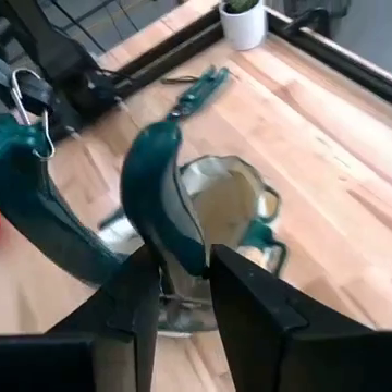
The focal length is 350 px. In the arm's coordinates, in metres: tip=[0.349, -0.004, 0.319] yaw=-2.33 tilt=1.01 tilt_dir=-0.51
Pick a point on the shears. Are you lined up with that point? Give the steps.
Shears: pixel (165, 245)
Going straight down, the gripper lands at: (190, 255)
Error right in the picture ≈ -0.002 m
Error up in the picture ≈ -0.004 m
Picture right, in the arm's axes = (cos(yaw), sin(yaw)) = (cos(-2.33), sin(-2.33)) = (-0.688, -0.725)
Picture up, in the arm's axes = (-sin(yaw), cos(yaw)) = (0.725, -0.688)
Move = error right · picture right + error up · picture up = -0.002 · (-0.688, -0.725) + (-0.004) · (0.725, -0.688) = (-0.002, 0.004) m
Goal = tip + move = (0.349, -0.004) + (-0.002, 0.004) = (0.347, 0.000) m
Length of the move = √((-0.002)² + 0.004²) = 0.004 m
Lined up (within 0.02 m)? 0.004 < 0.02, so yes
